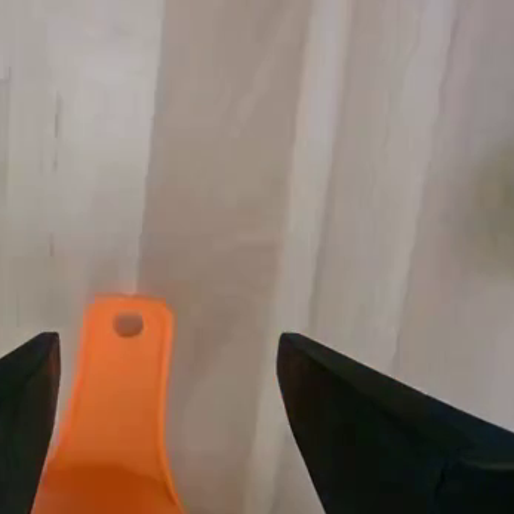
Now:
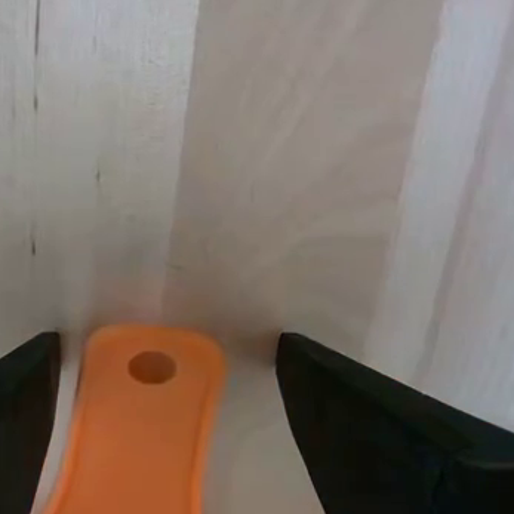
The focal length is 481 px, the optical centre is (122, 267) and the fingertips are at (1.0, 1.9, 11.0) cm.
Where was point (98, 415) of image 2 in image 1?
[92, 362]
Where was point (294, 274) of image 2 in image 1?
[219, 266]
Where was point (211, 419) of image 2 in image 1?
[167, 365]
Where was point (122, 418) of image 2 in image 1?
[110, 360]
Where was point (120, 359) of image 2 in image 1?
[107, 318]
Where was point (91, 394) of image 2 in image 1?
[87, 346]
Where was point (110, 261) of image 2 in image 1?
[101, 258]
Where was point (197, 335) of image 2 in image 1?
[158, 301]
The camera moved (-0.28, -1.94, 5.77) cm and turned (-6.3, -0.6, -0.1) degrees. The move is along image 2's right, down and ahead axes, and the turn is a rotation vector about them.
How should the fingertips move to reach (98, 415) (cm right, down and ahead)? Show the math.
In image 1: (92, 362)
Lens distortion: small
Corrected for the turn = (92, 362) rotated by (6.3, 0.6, 0.1) degrees = (97, 308)
Shift in y = 308 − 415 = -107 px
Pixels from centre = 308 − 267 = 41 px
Depth = (focal length × move down − pixels from centre × move ahead) ÷ shift = (481 × (-1.94) − 41 × 5.77) ÷ (-107) = (-933.14 − 236.57) ÷ (-107) = -1169.71 ÷ (-107) = 10.9 cm
Right of the camera = (x − centre x) × depth ÷ focal length = (98 − 122) × 10.9 ÷ 481 = -0.5 cm
Down from the camera = (y − centre y) × depth ÷ focal length = (415 − 267) × 10.9 ÷ 481 = 3.4 cm
Offset = (right, down, depth) − fingertips = (-0.5, 3.4, 10.9) − (1.0, 1.9, 11.0) = (-1.5, 1.5, -0.1) cm
Would the fingertips close on that exact spot? maybe
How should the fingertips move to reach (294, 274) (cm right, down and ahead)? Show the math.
In image 1: (219, 266)
Lens distortion: small
Corrected for the turn = (219, 266) rotated by (6.3, 0.6, 0.1) degrees = (225, 213)
Shift in x = 225 − 294 = -69 px
Pixels from centre = 225 − 122 = 103 px
Depth = (focal length × move right − pixels from centre × move ahead) ÷ shift = (481 × (-0.28) − 103 × 5.77) ÷ (-69) = (-134.68 − 594.31) ÷ (-69) = -728.99 ÷ (-69) = 10.6 cm
Right of the camera = (x − centre x) × depth ÷ focal length = (294 − 122) × 10.6 ÷ 481 = 3.8 cm
Down from the camera = (y − centre y) × depth ÷ focal length = (274 − 267) × 10.6 ÷ 481 = 0.2 cm
Offset = (right, down, depth) − fingertips = (3.8, 0.2, 10.6) − (1.0, 1.9, 11.0) = (2.8, -1.7, -0.4) cm
Would the fingertips close on that exact spot? maybe
